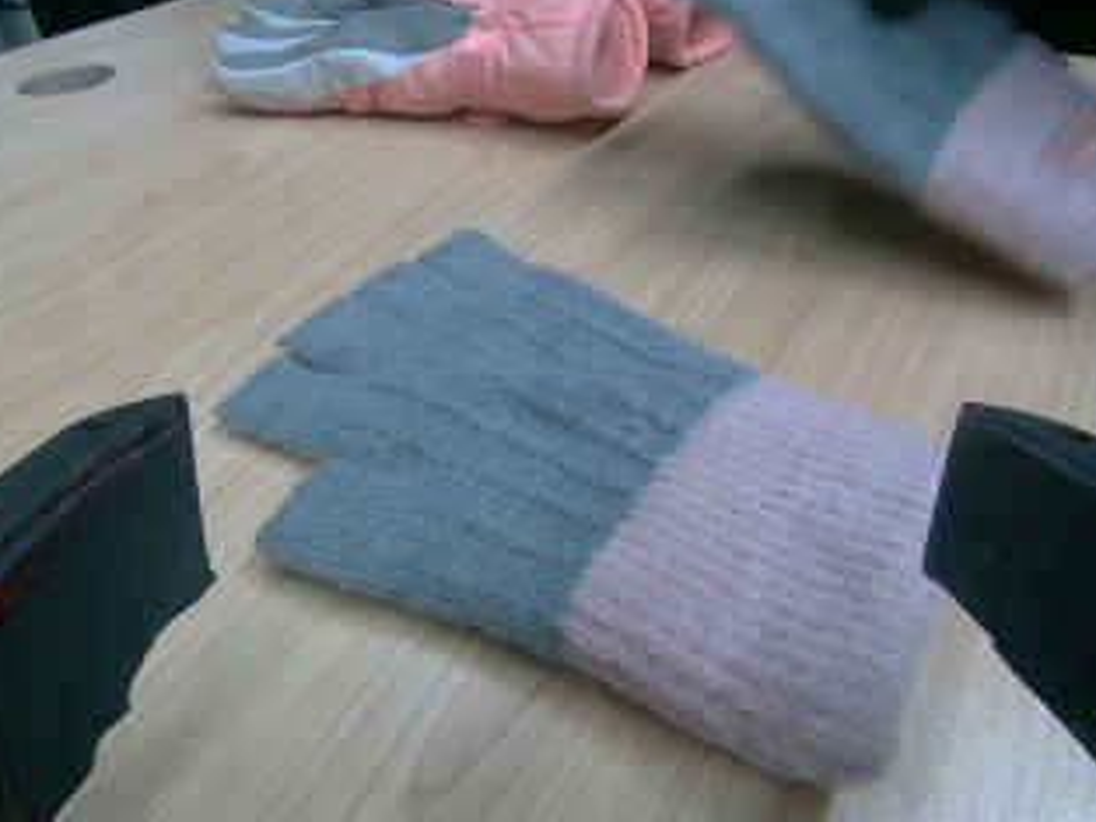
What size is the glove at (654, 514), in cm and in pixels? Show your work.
Actual size ≈ 15.3 cm
Endpoints: (284, 359), (923, 628)
Size in pixels = sqrt((923 - 284)^2 + (628 - 359)^2) = 693 px
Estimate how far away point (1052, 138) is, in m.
0.207
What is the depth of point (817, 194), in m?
0.265
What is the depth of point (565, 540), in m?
0.144
